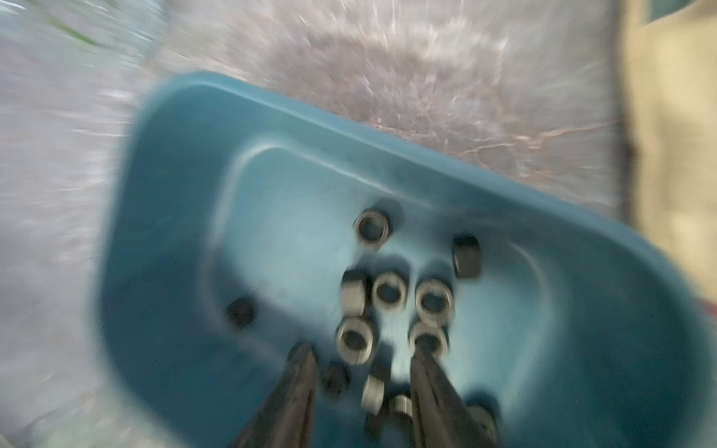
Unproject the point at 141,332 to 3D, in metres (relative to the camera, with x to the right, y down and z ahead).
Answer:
(-0.125, 0.060, 0.144)

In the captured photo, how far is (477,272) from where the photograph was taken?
5.24 inches

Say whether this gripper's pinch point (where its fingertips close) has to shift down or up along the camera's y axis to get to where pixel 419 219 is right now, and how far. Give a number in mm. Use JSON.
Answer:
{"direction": "up", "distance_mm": 51}

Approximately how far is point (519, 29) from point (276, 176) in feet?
0.528

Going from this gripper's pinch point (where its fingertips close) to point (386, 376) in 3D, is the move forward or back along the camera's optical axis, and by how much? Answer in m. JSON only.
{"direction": "forward", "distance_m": 0.053}

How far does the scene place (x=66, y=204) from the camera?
0.755 ft

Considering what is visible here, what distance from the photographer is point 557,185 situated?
13.2 centimetres

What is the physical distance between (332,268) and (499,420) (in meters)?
0.124

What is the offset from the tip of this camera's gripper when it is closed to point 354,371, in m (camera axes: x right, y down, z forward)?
(-0.003, 0.041, 0.066)

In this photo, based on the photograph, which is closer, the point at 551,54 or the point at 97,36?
the point at 551,54

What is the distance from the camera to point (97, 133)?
0.217 metres

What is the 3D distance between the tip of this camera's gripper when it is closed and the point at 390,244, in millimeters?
70

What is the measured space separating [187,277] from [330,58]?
0.167 meters

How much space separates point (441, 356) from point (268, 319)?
116 millimetres

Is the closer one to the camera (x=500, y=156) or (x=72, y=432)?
(x=500, y=156)

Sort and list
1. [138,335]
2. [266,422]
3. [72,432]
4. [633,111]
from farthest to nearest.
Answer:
1. [72,432]
2. [138,335]
3. [633,111]
4. [266,422]

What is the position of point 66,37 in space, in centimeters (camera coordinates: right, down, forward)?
(-25.9, -15.0, 22.1)

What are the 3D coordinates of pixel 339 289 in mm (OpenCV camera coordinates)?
(-12, 42, 162)

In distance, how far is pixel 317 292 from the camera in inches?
6.55

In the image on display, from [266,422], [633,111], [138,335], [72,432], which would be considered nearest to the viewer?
[266,422]

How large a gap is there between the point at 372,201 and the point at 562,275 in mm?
104

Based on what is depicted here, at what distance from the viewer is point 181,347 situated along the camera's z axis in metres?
0.158

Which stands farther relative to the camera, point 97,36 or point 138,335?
point 97,36

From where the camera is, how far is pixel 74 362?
240 mm

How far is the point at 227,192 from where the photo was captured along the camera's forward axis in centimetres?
18.2

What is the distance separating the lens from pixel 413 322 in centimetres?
15.1

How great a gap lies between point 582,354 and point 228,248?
8.47 inches
